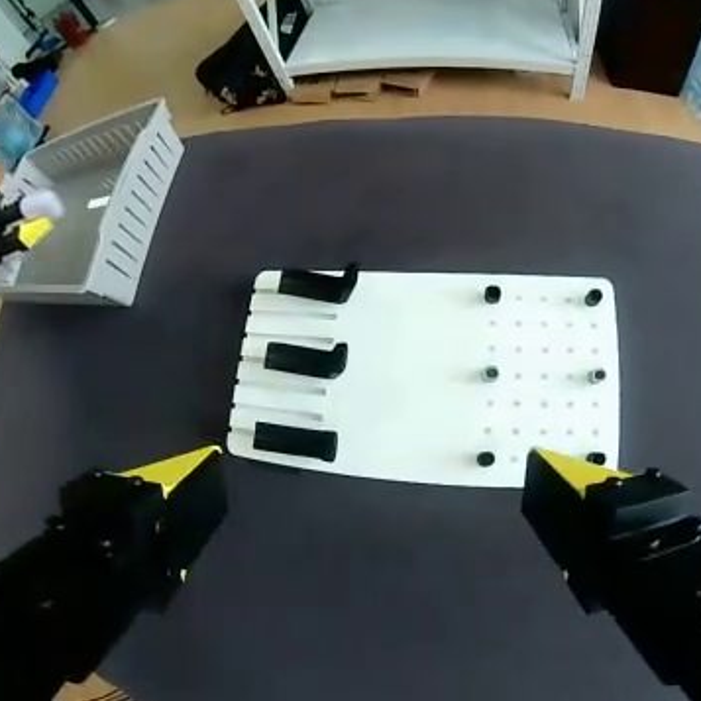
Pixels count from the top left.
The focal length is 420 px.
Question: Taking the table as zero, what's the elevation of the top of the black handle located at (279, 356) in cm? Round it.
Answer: 4cm

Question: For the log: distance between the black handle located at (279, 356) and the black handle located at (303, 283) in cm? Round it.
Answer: 6cm

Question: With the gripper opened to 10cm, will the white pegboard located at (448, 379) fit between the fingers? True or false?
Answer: False

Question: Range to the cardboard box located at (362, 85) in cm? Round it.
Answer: 141cm

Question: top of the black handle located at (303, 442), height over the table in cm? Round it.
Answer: 3cm

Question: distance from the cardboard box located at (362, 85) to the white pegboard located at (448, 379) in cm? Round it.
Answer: 144cm

